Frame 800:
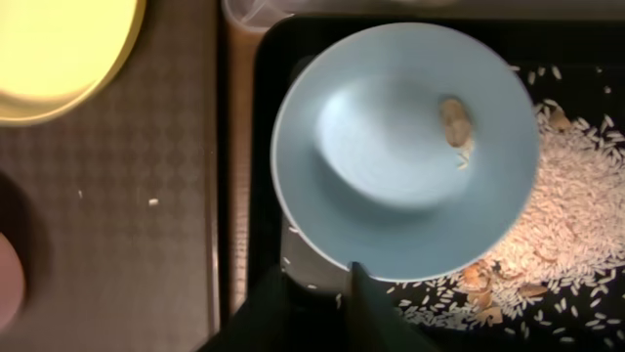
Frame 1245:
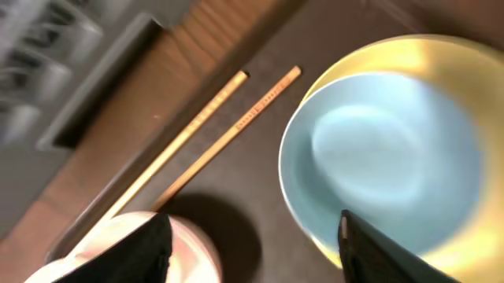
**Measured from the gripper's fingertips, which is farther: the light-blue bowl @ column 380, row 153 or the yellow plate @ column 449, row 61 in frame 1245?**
The yellow plate.

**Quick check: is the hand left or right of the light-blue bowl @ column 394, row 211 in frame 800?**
Left.

